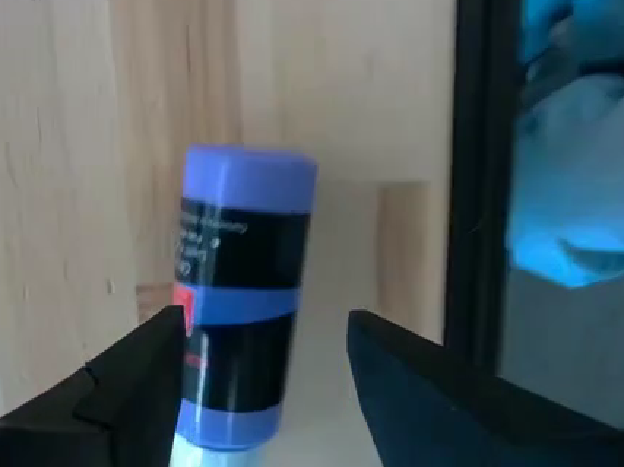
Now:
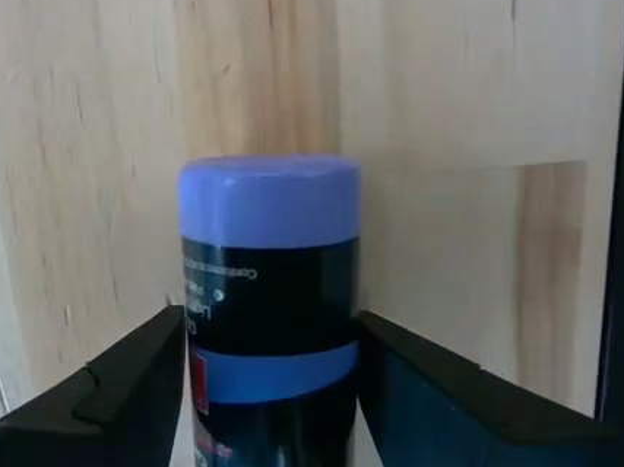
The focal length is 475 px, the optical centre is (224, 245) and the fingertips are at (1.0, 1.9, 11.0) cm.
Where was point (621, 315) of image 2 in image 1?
[457, 299]
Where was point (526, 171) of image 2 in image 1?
[383, 191]
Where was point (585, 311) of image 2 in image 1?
[428, 297]
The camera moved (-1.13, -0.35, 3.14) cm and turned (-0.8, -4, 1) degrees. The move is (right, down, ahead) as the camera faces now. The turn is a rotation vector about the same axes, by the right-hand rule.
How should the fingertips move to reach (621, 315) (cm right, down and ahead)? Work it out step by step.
Same point in image 1: (457, 299)
Lens distortion: small
Corrected for the turn = (457, 299) rotated by (0.8, 4, -1) degrees = (500, 290)
Parallax in x = 500 - 621 = -121 px
Pixels from centre = 500 - 224 = 276 px
Depth = (focal length * move right - pixels from centre * move ahead) / parallax = (475 * (-1.13) - 276 * 3.14) / (-121) = (-536.75 - 866.64) / (-121) = -1403.39 / (-121) = 11.6 cm
Right of the camera = (x - centre x) * depth / focal length = (621 - 224) * 11.6 / 475 = 9.7 cm
Down from the camera = (y - centre y) * depth / focal length = (315 - 245) * 11.6 / 475 = 1.7 cm
Offset = (right, down, depth) - fingertips = (9.7, 1.7, 11.6) - (1.0, 1.9, 11.0) = (8.7, -0.2, 0.6) cm
Between the fingers? no
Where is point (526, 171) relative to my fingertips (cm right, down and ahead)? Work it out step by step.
Same point in image 1: (383, 191)
Lens distortion: small
Corrected for the turn = (383, 191) rotated by (0.8, 4, -1) degrees = (420, 180)
Parallax in x = 420 - 526 = -106 px
Pixels from centre = 420 - 224 = 196 px
Depth = (focal length * move right - pixels from centre * move ahead) / parallax = (475 * (-1.13) - 196 * 3.14) / (-106) = (-536.75 - 615.44) / (-106) = -1152.19 / (-106) = 10.9 cm
Right of the camera = (x - centre x) * depth / focal length = (526 - 224) * 10.9 / 475 = 6.9 cm
Down from the camera = (y - centre y) * depth / focal length = (171 - 245) * 10.9 / 475 = -1.7 cm
Offset = (right, down, depth) - fingertips = (6.9, -1.7, 10.9) - (1.0, 1.9, 11.0) = (5.9, -3.6, -0.1) cm
Between the fingers? no
